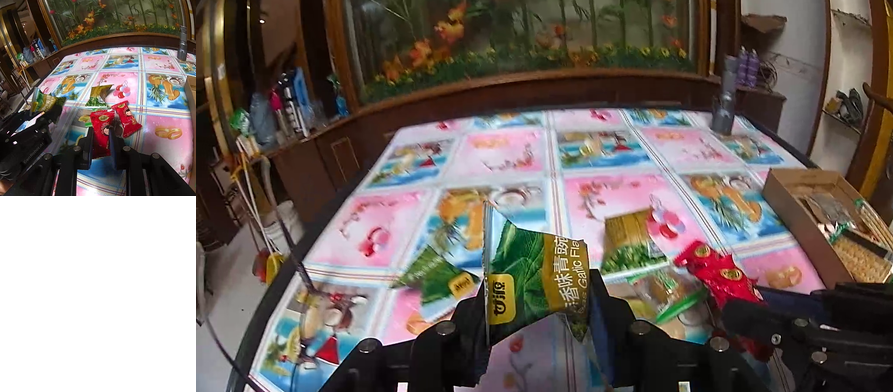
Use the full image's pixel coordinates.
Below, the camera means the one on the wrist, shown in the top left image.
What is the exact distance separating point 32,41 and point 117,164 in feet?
7.068

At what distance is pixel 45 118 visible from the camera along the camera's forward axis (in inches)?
4.74

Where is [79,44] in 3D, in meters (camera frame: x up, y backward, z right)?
(0.703, -1.109, -0.246)

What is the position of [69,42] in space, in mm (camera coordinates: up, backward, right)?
(795, -1172, -403)

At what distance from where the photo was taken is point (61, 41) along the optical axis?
119.2 centimetres

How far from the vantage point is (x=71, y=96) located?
0.866 ft

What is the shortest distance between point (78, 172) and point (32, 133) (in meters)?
0.094

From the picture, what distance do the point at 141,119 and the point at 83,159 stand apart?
0.416 feet

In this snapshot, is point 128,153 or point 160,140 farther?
point 160,140

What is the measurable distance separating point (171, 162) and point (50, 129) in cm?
24.9

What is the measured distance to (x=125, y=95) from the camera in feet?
0.681

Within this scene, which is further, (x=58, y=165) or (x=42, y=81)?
(x=42, y=81)

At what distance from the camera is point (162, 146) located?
0.111m

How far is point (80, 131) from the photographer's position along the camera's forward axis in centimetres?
17.4

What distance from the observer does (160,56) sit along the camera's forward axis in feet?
1.018

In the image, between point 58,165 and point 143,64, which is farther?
point 143,64

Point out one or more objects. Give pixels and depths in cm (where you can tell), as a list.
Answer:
- cardboard box (194, 109)
- red candy packet (101, 133): 11.0 cm

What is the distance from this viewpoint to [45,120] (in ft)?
0.367
